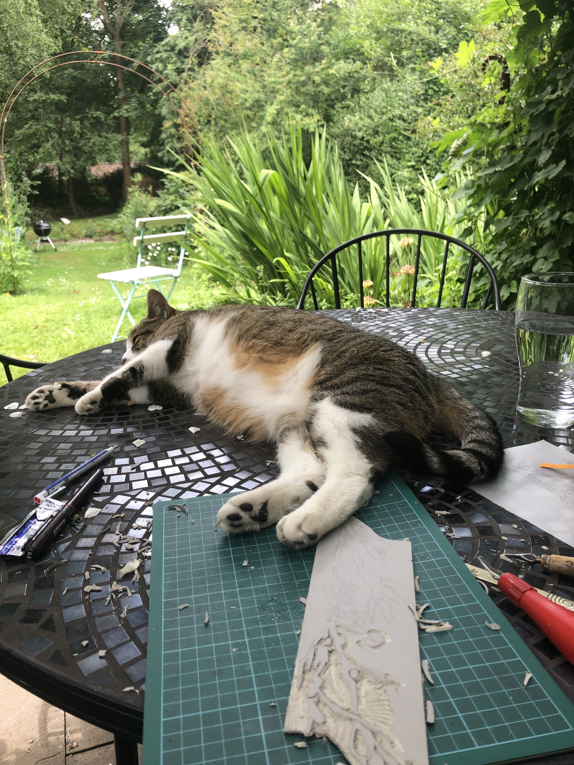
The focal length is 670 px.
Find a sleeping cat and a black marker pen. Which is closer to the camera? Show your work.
Sleeping cat: at (294, 408), depth: about 83.8 cm
Black marker pen: at (60, 518), depth: about 61.5 cm
Comparison: 61.5 < 83.8
Answer: black marker pen
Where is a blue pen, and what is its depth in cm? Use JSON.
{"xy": [74, 473], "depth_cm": 68.4}
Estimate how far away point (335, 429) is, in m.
0.736
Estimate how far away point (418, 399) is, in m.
0.786
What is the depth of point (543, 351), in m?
0.775
